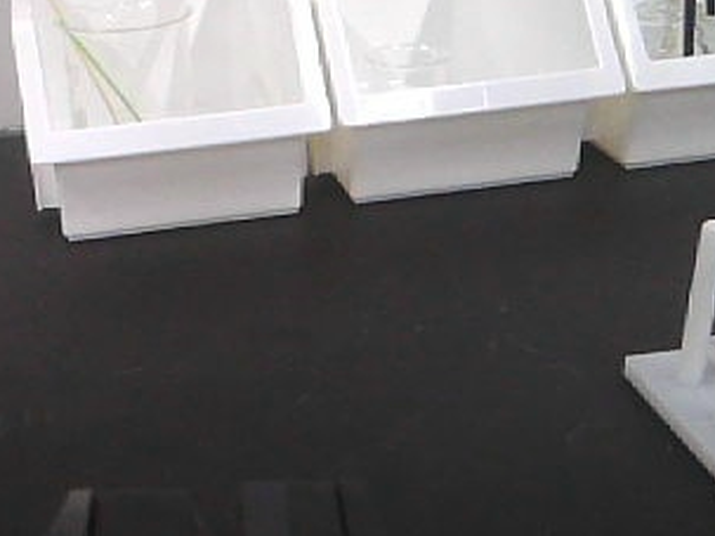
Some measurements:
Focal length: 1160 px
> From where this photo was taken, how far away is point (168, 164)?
About 61.0 cm.
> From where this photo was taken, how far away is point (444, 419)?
About 46.7 cm.
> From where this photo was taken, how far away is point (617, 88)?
About 64.6 cm.
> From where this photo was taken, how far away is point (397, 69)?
About 83.3 cm.
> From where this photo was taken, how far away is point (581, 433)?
About 45.9 cm.
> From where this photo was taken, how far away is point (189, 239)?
About 62.3 cm.
